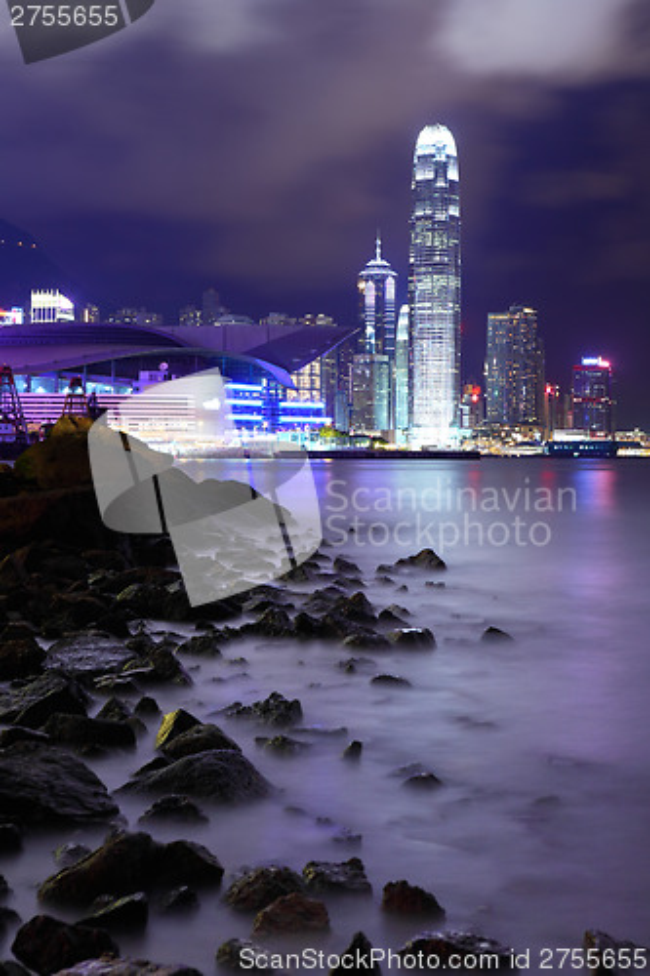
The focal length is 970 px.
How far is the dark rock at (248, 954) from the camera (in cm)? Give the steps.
Edges: (217, 951), (274, 970)
True span: about 19.2 cm
Span in pixels = sqrt((274 - 217)^2 + (970 - 951)^2) = 60 px
Depth = focal length * true span / span in pixels = 970 * 19.2 / 60 = 310.4 cm
